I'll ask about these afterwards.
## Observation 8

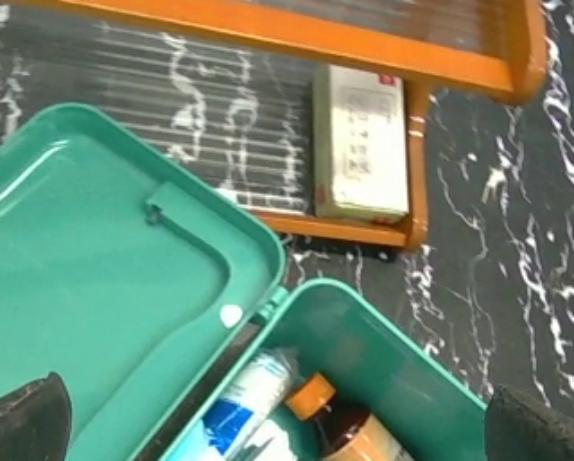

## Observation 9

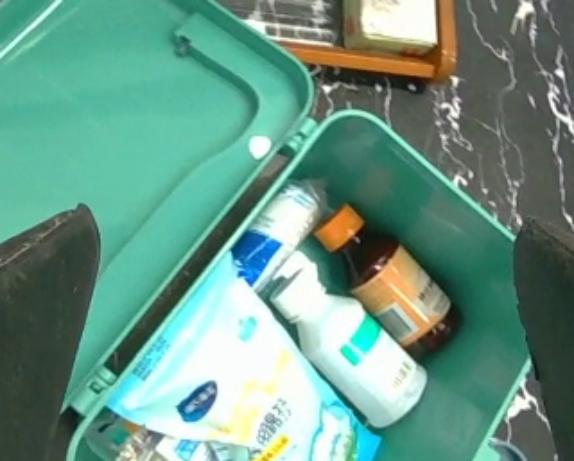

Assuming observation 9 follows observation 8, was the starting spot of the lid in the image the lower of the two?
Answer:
Yes.
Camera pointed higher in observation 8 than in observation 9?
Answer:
Yes.
